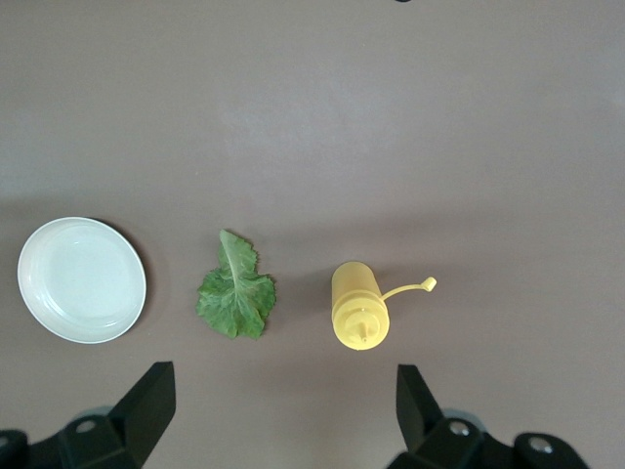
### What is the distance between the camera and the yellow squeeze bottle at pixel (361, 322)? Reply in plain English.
The depth is 402 mm.

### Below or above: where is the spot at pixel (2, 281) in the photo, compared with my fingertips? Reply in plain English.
In the photo, the spot at pixel (2, 281) is above the fingertips.

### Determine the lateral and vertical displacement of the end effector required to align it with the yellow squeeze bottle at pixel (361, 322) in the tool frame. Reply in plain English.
It's 63 mm right and 60 mm down in the gripper's frame.

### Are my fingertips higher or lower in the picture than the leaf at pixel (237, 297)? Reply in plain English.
In the picture, the fingertips appear lower than the leaf at pixel (237, 297).

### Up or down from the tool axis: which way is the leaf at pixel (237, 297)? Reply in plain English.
To aim directly at the leaf at pixel (237, 297), the end effector must shift, in its own frame, down.

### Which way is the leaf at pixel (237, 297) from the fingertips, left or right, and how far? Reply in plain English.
Probably 101 mm left.

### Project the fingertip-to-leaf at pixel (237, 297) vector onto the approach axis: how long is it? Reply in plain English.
400 mm ahead.

